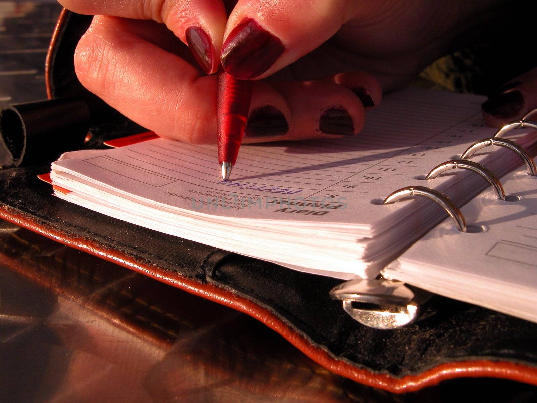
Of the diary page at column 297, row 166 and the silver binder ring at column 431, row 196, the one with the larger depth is the diary page.
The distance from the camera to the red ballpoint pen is 9 inches.
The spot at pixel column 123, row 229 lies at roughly 8 inches from the camera.
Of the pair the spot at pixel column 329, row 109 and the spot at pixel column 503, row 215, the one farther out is the spot at pixel column 329, row 109.
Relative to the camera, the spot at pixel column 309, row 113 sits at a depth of 10 inches.
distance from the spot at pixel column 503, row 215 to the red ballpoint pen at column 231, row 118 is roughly 3 inches
